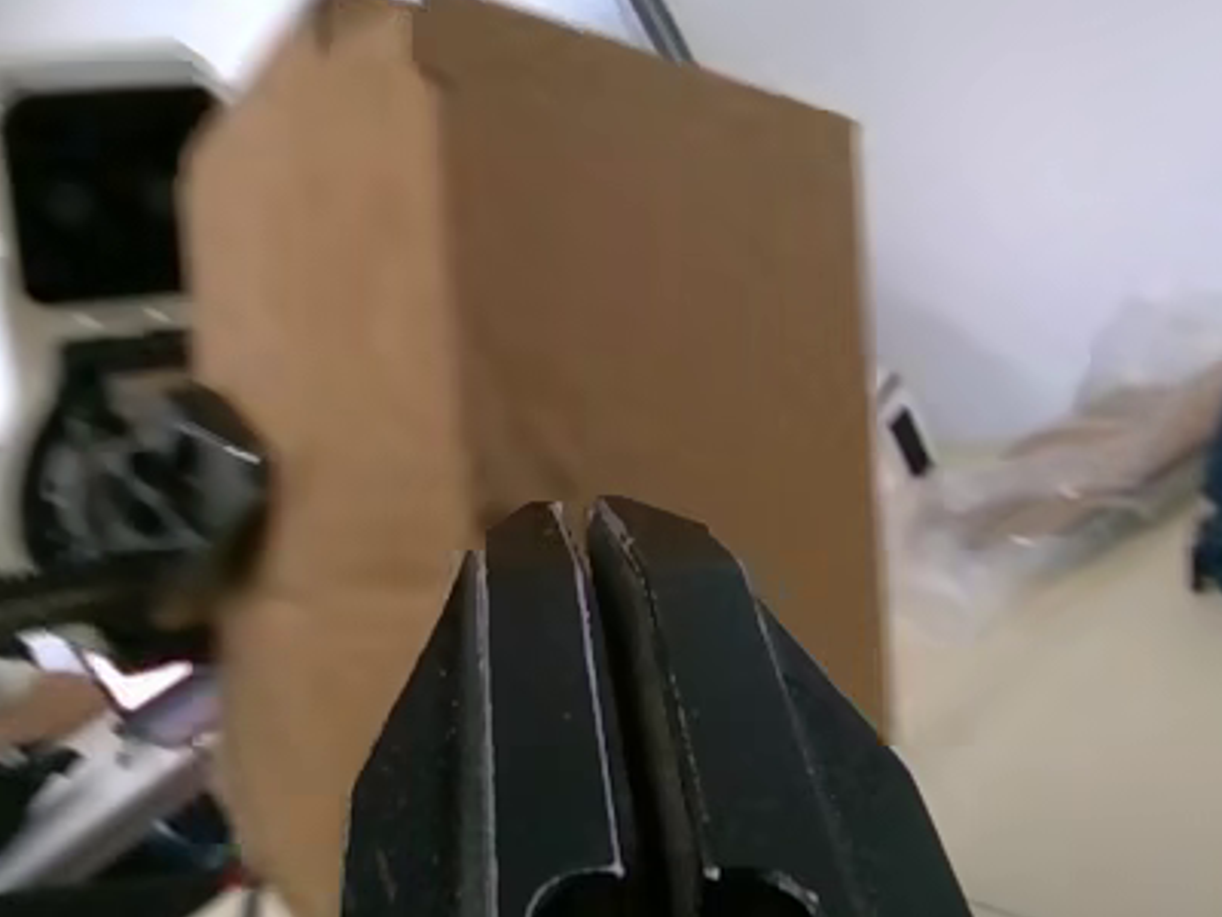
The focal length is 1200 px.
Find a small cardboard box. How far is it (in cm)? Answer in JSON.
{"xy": [517, 258], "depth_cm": 11.4}
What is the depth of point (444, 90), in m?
0.108
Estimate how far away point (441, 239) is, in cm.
11.0
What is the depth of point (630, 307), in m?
0.124
